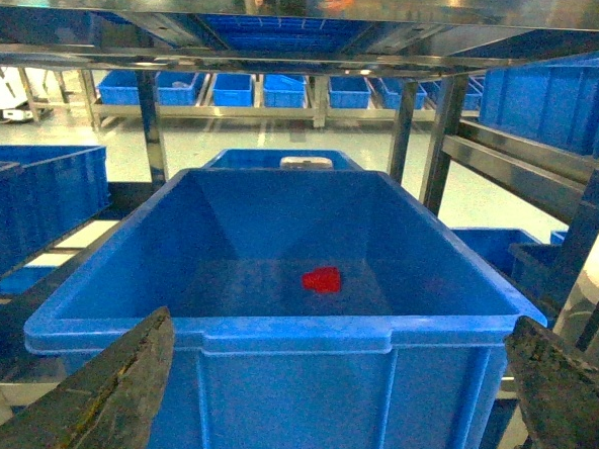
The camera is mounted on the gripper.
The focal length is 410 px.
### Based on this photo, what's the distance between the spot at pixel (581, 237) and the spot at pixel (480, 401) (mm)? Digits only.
235

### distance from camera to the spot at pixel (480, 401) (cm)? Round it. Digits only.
30

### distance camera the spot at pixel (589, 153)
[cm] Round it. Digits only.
74

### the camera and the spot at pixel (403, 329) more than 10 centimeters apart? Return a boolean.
true

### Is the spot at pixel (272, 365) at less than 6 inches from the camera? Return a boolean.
false

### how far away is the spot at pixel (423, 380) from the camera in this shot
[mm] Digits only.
286

